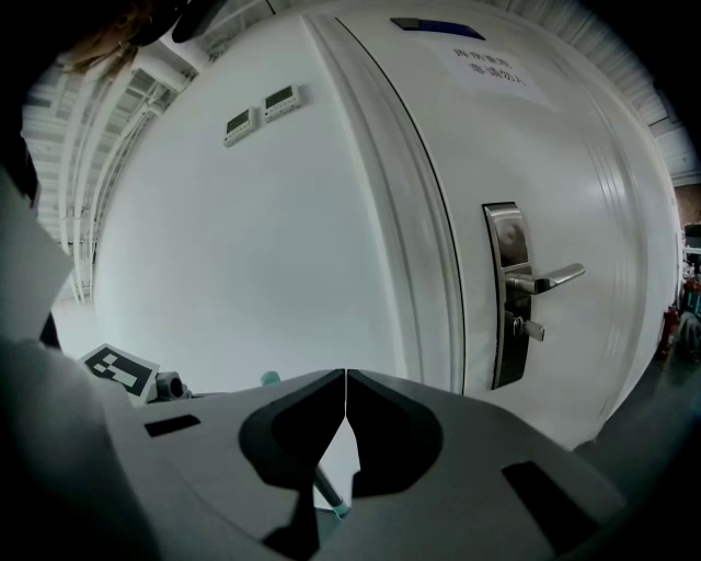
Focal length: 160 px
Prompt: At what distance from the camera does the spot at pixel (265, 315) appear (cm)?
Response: About 28 centimetres.

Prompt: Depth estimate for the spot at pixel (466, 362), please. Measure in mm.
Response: About 234 millimetres.

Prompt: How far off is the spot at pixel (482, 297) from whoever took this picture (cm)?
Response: About 22 centimetres.

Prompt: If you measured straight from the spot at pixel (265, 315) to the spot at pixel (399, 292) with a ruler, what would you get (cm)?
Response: About 23 centimetres.

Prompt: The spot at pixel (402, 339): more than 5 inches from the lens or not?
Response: Yes.

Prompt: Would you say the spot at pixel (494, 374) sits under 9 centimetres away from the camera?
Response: No.

